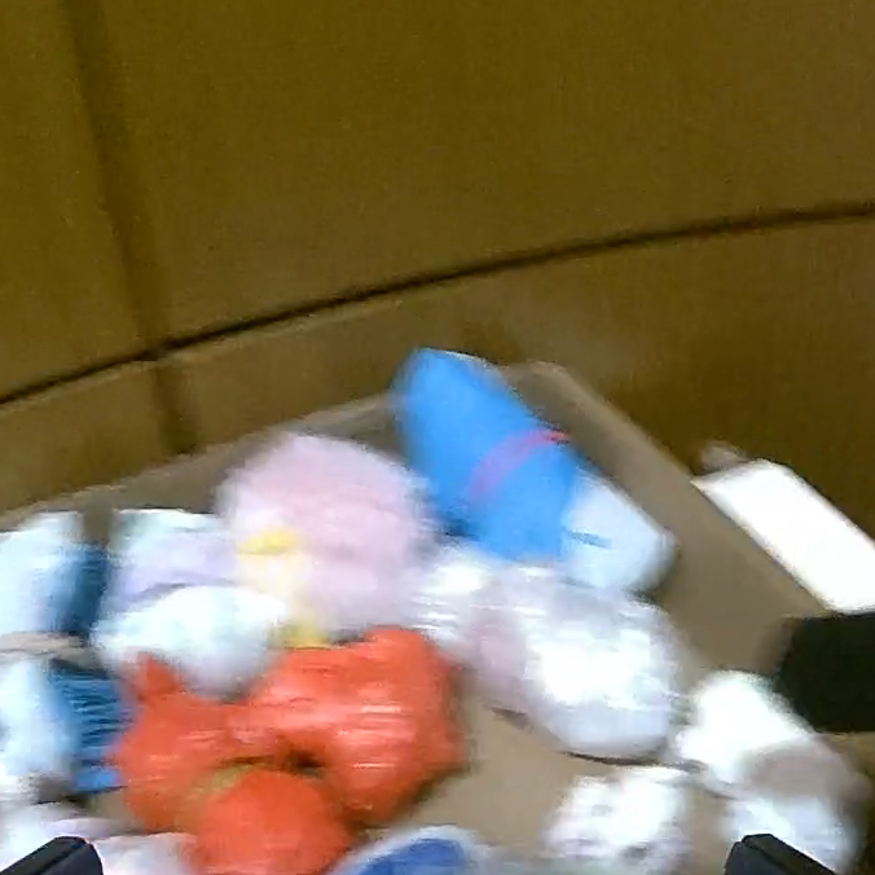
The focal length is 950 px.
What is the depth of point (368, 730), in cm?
25.0
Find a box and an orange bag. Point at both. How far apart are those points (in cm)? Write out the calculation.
Box: at (726, 596), depth ~ 27.4 cm
Orange bag: at (366, 712), depth ~ 25.2 cm
Gap in the image plane ~ 11.2 cm
Depth gap = 27.4 - 25.2 = 2.2 cm
Total distance = sqrt(gap in the image plane**2 + depth gap**2) = sqrt(11.2**2 + 2.2**2) = 11.4 cm
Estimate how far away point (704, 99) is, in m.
0.305
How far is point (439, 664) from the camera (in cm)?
27.1
